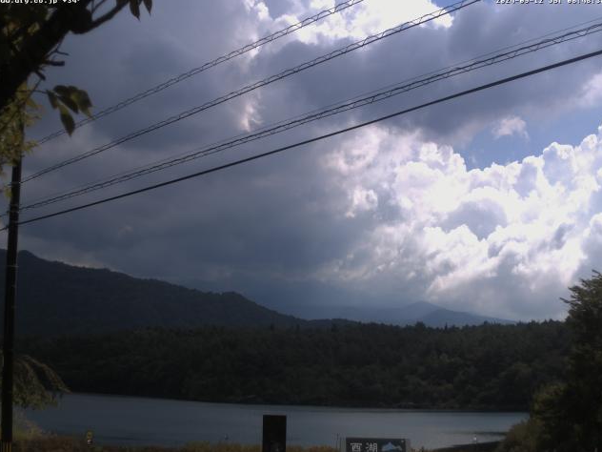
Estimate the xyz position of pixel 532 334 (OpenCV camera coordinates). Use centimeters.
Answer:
(1810, 844, 5755)

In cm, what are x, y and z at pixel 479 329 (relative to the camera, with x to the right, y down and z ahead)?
(1761, 1019, 7274)

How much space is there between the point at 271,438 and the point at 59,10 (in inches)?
411

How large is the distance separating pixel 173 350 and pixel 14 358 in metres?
58.8

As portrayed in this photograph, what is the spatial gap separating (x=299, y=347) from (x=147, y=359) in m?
16.0

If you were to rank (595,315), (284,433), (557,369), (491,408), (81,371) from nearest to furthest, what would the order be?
(284,433) → (595,315) → (557,369) → (491,408) → (81,371)

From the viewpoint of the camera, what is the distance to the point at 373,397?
226 ft

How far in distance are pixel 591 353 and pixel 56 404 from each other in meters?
15.3

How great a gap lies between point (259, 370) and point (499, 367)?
91.0ft

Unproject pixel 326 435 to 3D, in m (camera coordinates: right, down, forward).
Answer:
(1.32, 10.97, 38.70)

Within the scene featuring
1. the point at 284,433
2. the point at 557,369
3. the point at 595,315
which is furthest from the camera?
the point at 557,369

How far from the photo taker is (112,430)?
41923 mm

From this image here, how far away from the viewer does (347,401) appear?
232ft

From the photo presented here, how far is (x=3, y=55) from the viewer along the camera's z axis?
408 cm

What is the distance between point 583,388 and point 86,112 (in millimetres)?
19573

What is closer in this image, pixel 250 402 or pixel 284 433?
pixel 284 433

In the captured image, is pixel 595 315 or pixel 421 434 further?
pixel 421 434

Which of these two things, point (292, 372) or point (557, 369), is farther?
point (292, 372)

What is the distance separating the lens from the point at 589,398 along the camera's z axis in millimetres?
20869

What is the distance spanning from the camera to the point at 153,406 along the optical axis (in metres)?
62.5

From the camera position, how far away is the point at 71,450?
2132cm

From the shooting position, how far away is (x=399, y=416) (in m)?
54.5

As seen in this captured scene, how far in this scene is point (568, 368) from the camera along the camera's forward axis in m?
22.2
